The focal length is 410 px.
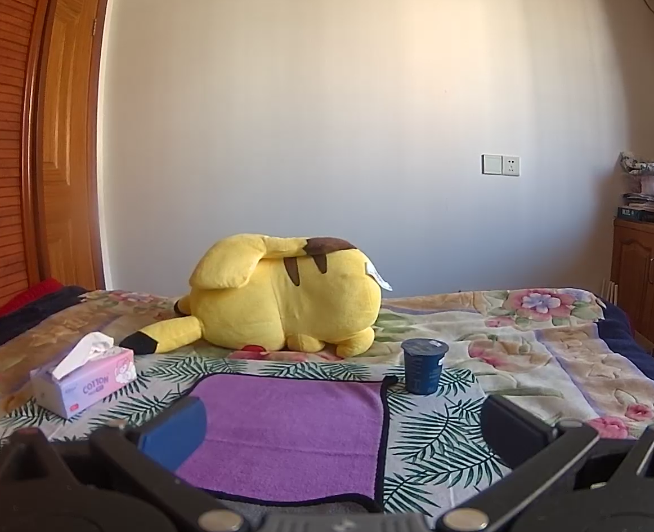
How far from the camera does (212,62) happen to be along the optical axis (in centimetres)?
174.0

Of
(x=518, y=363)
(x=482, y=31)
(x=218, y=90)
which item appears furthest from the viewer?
(x=218, y=90)

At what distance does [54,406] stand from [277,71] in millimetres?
1638

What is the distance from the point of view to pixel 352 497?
31.5 cm

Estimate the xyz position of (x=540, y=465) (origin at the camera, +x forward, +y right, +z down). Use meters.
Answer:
(0.065, 0.040, 0.037)

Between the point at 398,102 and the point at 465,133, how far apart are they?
312 millimetres

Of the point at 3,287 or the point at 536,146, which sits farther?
the point at 536,146

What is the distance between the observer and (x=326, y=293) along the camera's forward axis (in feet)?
2.540

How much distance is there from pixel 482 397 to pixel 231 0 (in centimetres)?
196.4

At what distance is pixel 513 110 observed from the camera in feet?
5.246

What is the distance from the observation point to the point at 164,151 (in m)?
1.850

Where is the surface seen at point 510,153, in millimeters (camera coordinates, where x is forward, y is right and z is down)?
(1636, 782, -498)

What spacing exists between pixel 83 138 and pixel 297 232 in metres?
1.191

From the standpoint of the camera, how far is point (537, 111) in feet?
5.182

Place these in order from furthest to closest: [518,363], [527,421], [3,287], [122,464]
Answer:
[3,287]
[518,363]
[527,421]
[122,464]

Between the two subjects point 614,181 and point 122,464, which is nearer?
point 122,464

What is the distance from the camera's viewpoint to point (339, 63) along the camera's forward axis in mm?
1671

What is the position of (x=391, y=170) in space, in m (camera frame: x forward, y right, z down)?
(1.731, 0.270, -0.408)

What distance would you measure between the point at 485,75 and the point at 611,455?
1864mm

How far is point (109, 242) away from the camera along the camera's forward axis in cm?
198.1

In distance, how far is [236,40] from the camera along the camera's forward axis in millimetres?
1705

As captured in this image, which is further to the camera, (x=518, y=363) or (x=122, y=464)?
(x=518, y=363)

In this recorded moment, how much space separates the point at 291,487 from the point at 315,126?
1.601 m
